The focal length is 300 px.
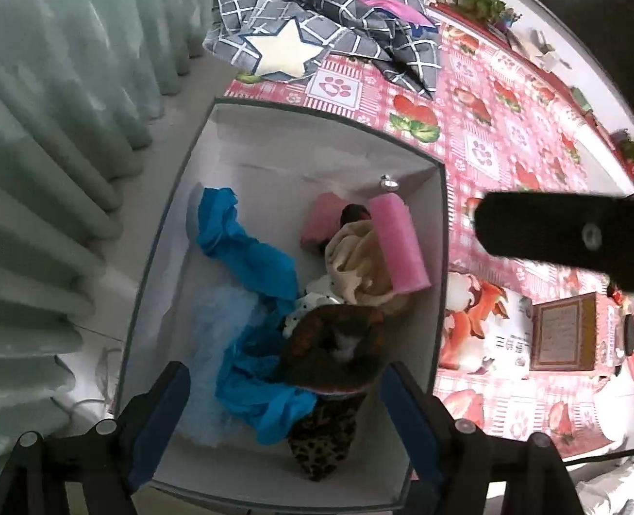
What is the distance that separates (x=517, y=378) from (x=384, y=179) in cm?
24.8

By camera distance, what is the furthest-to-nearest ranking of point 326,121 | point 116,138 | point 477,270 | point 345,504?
point 116,138
point 477,270
point 326,121
point 345,504

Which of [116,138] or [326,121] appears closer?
[326,121]

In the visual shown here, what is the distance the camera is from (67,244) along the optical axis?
1.744 feet

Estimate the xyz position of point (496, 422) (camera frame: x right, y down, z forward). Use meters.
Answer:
(0.239, 0.200, 0.288)

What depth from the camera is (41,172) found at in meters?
0.382

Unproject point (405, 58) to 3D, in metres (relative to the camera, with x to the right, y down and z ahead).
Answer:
(0.144, -0.310, 0.373)

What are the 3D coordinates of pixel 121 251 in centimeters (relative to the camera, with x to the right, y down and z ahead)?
(-58.3, -3.2, 76.0)

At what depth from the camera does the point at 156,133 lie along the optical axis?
0.880 meters

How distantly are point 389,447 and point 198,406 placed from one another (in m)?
0.157

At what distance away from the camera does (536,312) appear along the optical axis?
0.893 feet

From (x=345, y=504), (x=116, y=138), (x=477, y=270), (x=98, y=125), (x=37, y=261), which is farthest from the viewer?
(x=116, y=138)

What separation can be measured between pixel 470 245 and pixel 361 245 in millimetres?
197

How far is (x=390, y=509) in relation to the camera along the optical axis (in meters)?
0.147

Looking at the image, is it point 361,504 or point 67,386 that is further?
point 67,386

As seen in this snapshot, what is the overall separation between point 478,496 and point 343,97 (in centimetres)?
41.7

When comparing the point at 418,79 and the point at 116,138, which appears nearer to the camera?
the point at 418,79

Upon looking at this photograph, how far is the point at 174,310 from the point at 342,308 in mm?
157

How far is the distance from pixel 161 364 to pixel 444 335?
24.6 cm

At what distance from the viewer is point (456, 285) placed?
9.76 inches

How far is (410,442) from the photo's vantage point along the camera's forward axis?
0.079 metres

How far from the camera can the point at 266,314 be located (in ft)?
0.732

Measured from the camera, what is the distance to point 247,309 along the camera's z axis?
22.3 centimetres
